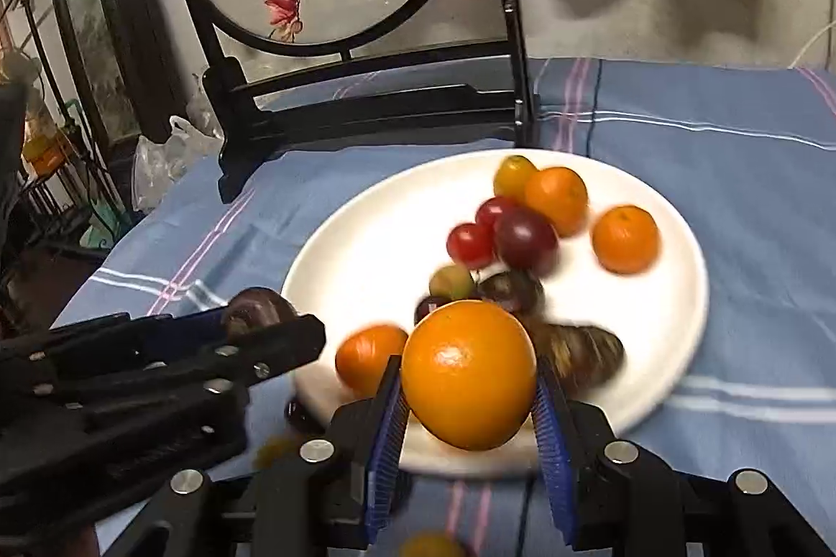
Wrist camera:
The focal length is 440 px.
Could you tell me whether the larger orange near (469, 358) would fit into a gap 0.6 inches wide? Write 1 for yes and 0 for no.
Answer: 0
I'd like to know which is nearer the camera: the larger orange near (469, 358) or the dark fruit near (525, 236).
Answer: The larger orange.
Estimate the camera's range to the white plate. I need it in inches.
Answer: 12.2 inches.
